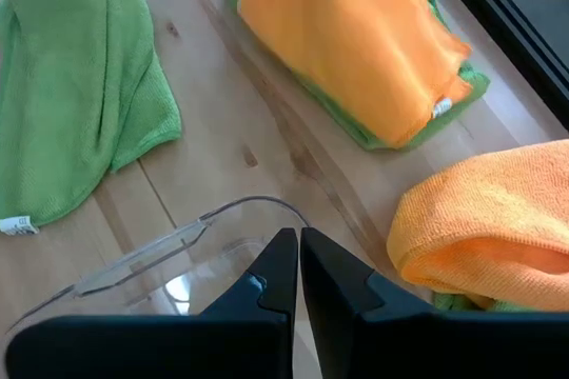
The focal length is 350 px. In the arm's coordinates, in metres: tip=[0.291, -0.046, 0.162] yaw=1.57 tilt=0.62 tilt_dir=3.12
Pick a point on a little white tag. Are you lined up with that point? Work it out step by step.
Little white tag: at (14, 225)
Going straight down, the gripper lands at: (282, 267)
Gap right in the picture ≈ -0.201 m
Gap up in the picture ≈ 0.027 m
Picture right, in the arm's axes = (cos(yaw), sin(yaw)) = (cos(1.57), sin(1.57)) = (0.001, 1.000)
Picture up, in the arm's axes = (-sin(yaw), cos(yaw)) = (-1.000, 0.001)
Move = gap right * picture right + gap up * picture up = -0.201 * (0.001, 1.000) + 0.027 * (-1.000, 0.001) = (-0.027, -0.201) m
Target = tip + move = (0.291, -0.046) + (-0.027, -0.201) = (0.264, -0.247) m
Length of the move = sqrt((-0.027)^2 + (-0.201)^2) = 0.203 m
Lined up (within 0.02 m)? 0.203 >= 0.02, so no
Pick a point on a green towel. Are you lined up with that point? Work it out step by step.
Green towel: at (86, 111)
Going straight down, the gripper lands at: (282, 267)
Gap right in the picture ≈ -0.158 m
Gap up in the picture ≈ 0.120 m
Picture right, in the arm's axes = (cos(yaw), sin(yaw)) = (cos(1.57), sin(1.57)) = (0.001, 1.000)
Picture up, in the arm's axes = (-sin(yaw), cos(yaw)) = (-1.000, 0.001)
Move = gap right * picture right + gap up * picture up = -0.158 * (0.001, 1.000) + 0.120 * (-1.000, 0.001) = (-0.120, -0.158) m
Target = tip + move = (0.291, -0.046) + (-0.120, -0.158) = (0.171, -0.204) m
Length of the move = sqrt((-0.120)^2 + (-0.158)^2) = 0.198 m
Lined up (within 0.02 m)? 0.198 >= 0.02, so no
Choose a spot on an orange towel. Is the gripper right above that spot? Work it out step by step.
Orange towel: at (503, 222)
Going straight down, the gripper lands at: (282, 267)
Gap right in the picture ≈ 0.137 m
Gap up in the picture ≈ 0.025 m
Picture right, in the arm's axes = (cos(yaw), sin(yaw)) = (cos(1.57), sin(1.57)) = (0.001, 1.000)
Picture up, in the arm's axes = (-sin(yaw), cos(yaw)) = (-1.000, 0.001)
Move = gap right * picture right + gap up * picture up = 0.137 * (0.001, 1.000) + 0.025 * (-1.000, 0.001) = (-0.025, 0.137) m
Target = tip + move = (0.291, -0.046) + (-0.025, 0.137) = (0.266, 0.091) m
Length of the move = sqrt((-0.025)^2 + 0.137^2) = 0.139 m
Lined up (within 0.02 m)? 0.139 >= 0.02, so no
